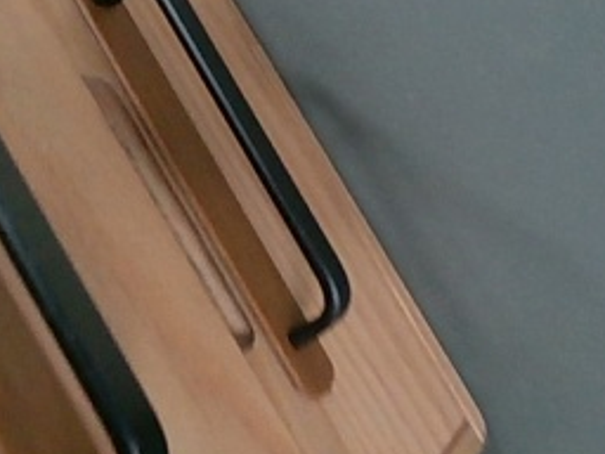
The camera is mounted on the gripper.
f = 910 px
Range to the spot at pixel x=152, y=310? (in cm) 30.4 centimetres.
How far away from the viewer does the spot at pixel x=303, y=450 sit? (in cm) 33.7 centimetres.
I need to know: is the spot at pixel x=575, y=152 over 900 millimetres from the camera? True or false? False.
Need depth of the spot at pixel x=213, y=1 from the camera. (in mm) 463 millimetres.
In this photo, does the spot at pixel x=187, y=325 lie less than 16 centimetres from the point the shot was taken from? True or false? False.
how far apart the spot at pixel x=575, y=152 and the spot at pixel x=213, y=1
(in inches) 7.7 inches.
